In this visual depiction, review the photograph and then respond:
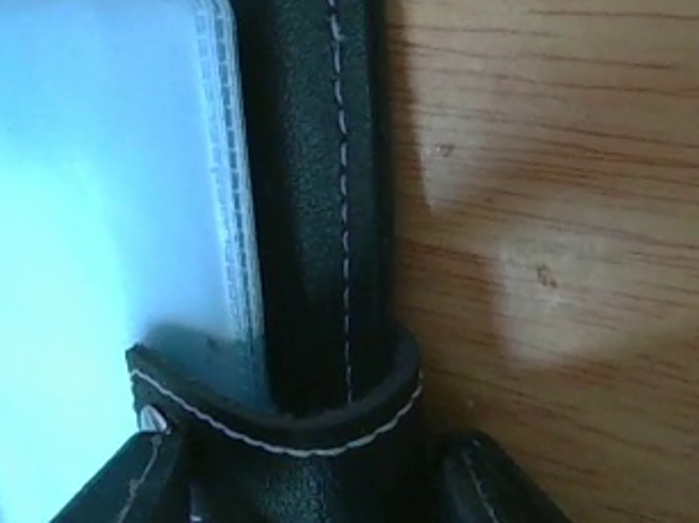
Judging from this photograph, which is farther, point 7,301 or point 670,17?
point 7,301

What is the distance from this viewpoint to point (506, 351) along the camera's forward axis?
8.9 centimetres

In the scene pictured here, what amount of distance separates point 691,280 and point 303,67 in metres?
0.038

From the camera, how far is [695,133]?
7.1 cm

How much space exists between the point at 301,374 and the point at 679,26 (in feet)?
0.160

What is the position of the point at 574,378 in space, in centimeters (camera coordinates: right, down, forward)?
(2.1, 1.1, 8.6)

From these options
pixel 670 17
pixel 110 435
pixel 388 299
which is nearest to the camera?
pixel 670 17

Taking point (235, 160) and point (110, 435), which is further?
point (110, 435)

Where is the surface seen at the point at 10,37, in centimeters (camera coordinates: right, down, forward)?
(-3.7, -2.4, 9.3)

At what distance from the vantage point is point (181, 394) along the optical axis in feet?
0.303

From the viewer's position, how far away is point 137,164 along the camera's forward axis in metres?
0.090

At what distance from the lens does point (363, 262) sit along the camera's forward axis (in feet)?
0.281

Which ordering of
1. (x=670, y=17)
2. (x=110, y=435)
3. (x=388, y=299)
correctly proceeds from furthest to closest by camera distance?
(x=110, y=435)
(x=388, y=299)
(x=670, y=17)

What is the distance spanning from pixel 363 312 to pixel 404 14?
0.094 feet

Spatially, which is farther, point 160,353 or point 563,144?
point 160,353

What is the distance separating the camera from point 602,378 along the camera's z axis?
85 millimetres

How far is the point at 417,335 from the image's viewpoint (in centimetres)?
9.4

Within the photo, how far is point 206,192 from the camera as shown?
86 millimetres

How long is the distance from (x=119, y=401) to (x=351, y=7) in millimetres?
58

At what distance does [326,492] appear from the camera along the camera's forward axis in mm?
83

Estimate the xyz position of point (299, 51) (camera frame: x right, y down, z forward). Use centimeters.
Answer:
(-0.5, -1.9, 7.9)
